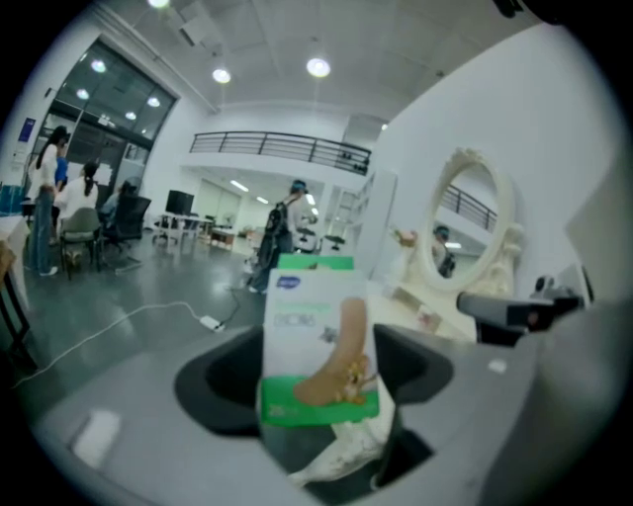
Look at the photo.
Q1. Calculate the distance from the point at column 197, row 152 to the box near column 317, row 340. In centimetres, please. Format: JSON
A1. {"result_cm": 584}

Q2. How much farther than the point at column 256, row 344 is the point at column 349, row 246 from the camera, in centimetres? Format: JSON
A2. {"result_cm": 204}

Q3. Is the separation between the box near column 317, row 340 and the camera under 5.4 centimeters? Format: JSON
A3. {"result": false}

Q4. What's the camera's distance to the point at column 199, row 262, in centimetres? Format: JSON
A4. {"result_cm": 228}

Q5. So how far away from us is the point at column 409, row 334 in this picture, in centimetres? Format: JSON
A5. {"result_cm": 8}

Q6. Quick one: depth of the point at column 197, row 152, in centimetres? Format: JSON
A6. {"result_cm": 333}

Q7. The point at column 199, row 262 to the point at column 349, row 246, how far, in centimetres? Format: JSON
A7. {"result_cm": 261}

